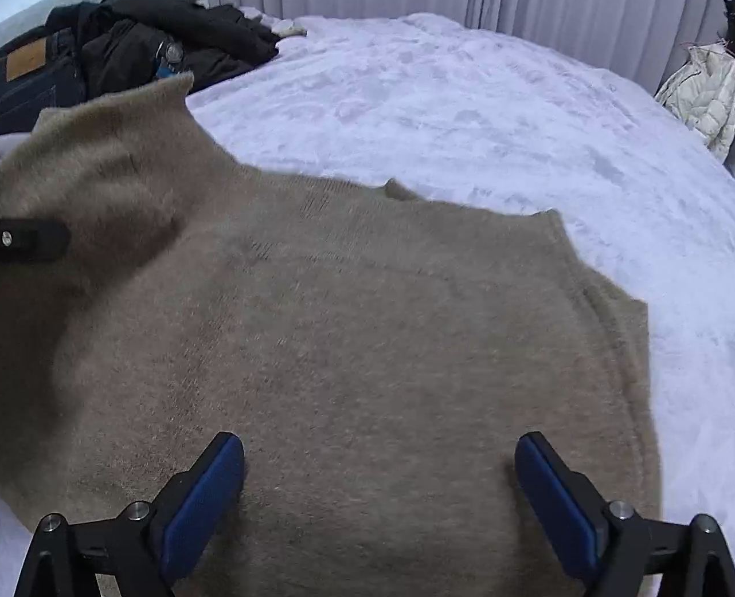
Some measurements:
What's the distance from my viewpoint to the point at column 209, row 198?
I'd estimate 22.2 cm.

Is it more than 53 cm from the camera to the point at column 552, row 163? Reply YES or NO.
NO

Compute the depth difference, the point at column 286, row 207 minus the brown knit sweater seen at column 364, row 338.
About 7.2 cm further away.

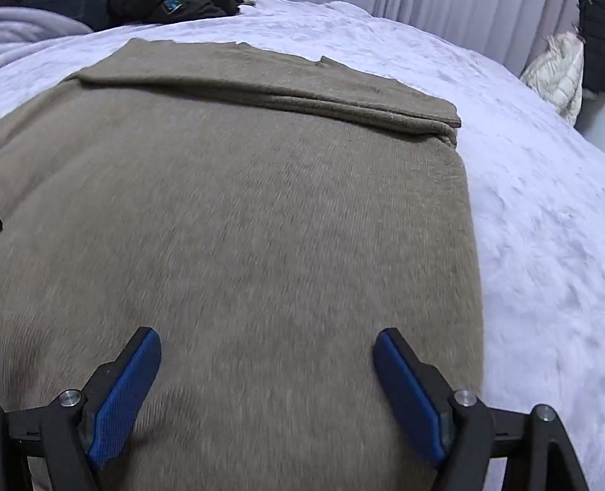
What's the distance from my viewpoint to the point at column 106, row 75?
I'd estimate 25.4 cm.

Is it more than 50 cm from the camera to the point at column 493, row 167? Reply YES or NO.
NO

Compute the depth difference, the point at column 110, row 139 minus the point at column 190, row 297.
About 7.0 cm further away.

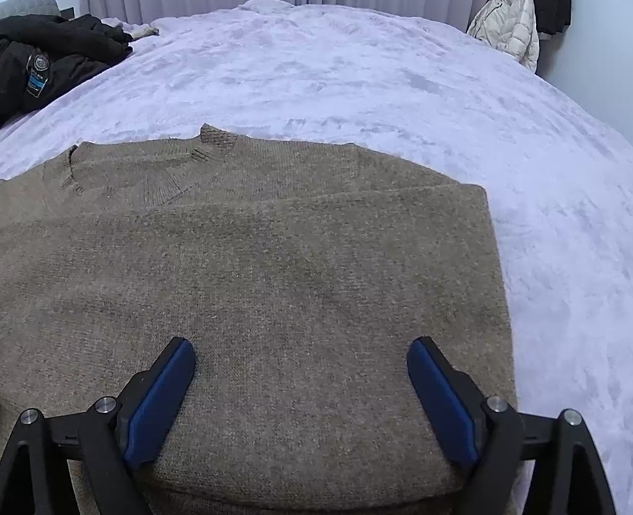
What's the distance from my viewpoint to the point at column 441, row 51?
I'd estimate 46.5 cm.

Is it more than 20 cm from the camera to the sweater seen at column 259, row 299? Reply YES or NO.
NO

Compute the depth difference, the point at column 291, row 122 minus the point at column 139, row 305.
About 10.9 cm further away.

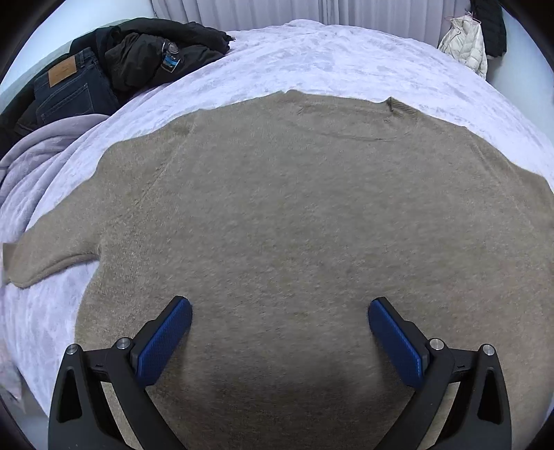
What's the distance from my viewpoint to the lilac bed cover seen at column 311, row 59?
I'd estimate 30.8 cm.

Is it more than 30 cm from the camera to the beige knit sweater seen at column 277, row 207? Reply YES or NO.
NO

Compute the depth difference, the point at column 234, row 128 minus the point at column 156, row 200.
About 3.7 cm further away.

